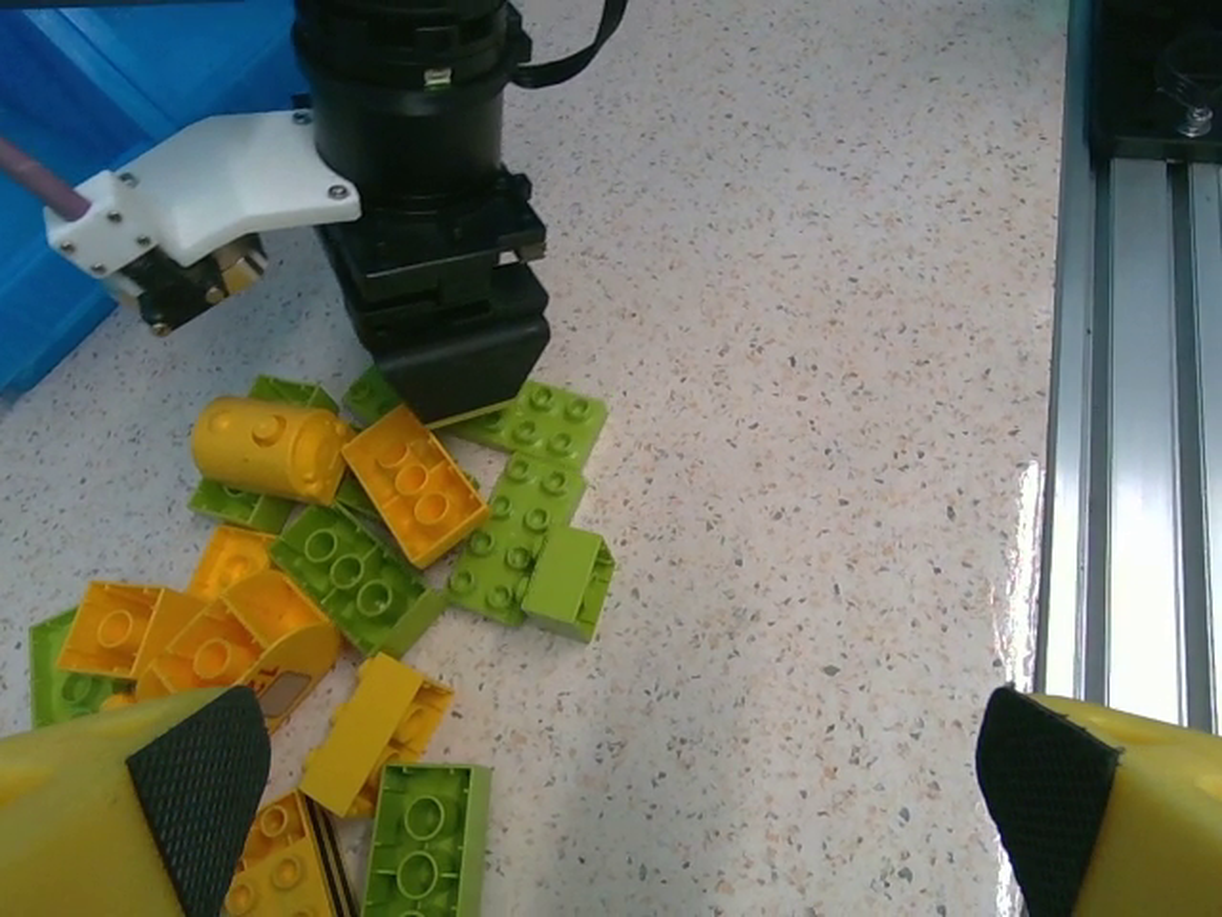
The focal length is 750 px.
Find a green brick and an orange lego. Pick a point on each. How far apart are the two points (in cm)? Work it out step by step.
Green brick: at (430, 822), depth ≈ 23.7 cm
Orange lego: at (430, 507), depth ≈ 26.5 cm
Gap in the image plane ≈ 9.9 cm
Depth gap = 26.5 - 23.7 = 2.8 cm
Total distance = √(gap in the image plane² + depth gap²) = √(9.9² + 2.8²) = 10.3 cm
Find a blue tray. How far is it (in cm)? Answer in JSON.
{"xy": [100, 85], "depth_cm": 32.7}
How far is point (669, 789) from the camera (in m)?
0.244
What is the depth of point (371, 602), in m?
0.268
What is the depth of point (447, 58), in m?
0.187
